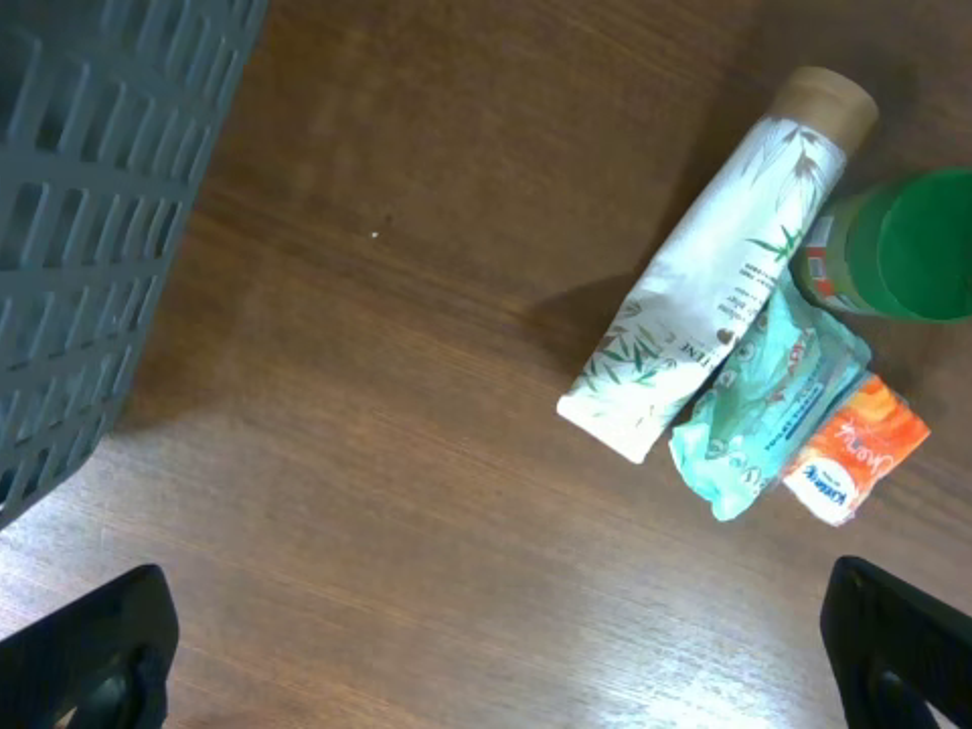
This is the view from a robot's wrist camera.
Distance from the claw tips to the packet @ (873, 432) is estimated at 32.4 cm.
Relative to the jaws, the side-to-side position of the grey basket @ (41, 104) is 12.4 cm to the left.
Measured along the approach axis, the fingertips are short of the grey basket by 11.8 cm.
Seen from the hand camera, aiming at the grey basket calls for a shift up.
